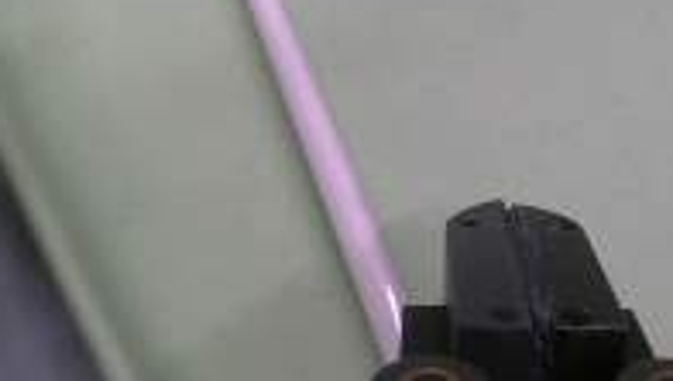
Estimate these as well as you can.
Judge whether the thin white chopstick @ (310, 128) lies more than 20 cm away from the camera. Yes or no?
No.

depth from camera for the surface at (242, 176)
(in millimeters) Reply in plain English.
From where the picture was taken, the surface at (242, 176) is about 124 mm away.

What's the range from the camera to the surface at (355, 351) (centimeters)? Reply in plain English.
The depth of the surface at (355, 351) is 10.9 cm.

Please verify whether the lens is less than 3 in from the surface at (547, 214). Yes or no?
No.

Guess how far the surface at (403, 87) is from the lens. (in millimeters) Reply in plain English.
From the viewpoint of this photo, the surface at (403, 87) is 133 mm away.

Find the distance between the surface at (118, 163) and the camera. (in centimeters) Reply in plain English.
The surface at (118, 163) appears at a camera distance of 12.4 cm.

